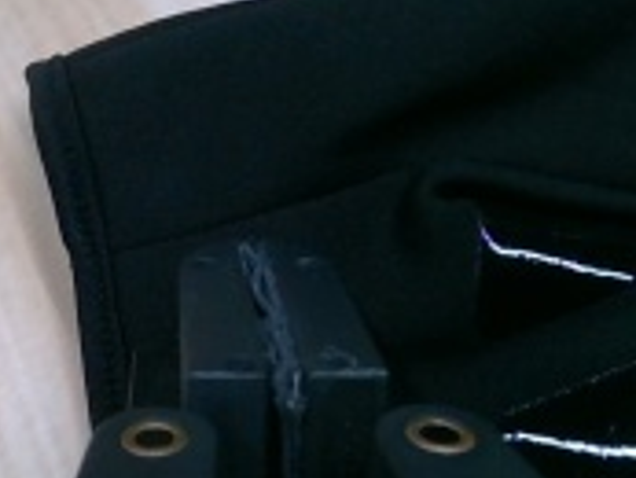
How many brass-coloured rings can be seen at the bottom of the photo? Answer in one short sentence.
There are two brass-coloured rings.
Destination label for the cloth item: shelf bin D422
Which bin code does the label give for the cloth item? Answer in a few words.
Bin D422
Find out if the spot at pixel 34,273 is farther than 6 centimetres from the camera
(yes/no)
Yes
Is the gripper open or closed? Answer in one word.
Closed
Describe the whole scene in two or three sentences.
A dark piece of fabric with a stitched edge lies on a pale surface, filling most of the view. Dark gripper parts reach in from the bottom, and bright white lines show on the fabric at the right.
